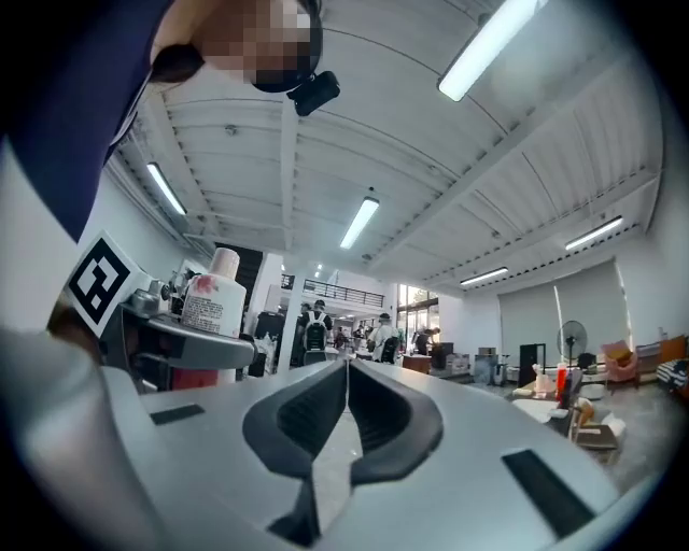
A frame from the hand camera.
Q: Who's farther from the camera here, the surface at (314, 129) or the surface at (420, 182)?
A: The surface at (420, 182)
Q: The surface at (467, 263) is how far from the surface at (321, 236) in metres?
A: ~3.33 meters
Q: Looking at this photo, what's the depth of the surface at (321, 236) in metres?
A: ~3.30 meters
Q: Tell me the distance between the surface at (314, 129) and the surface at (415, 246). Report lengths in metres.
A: ~2.57 meters
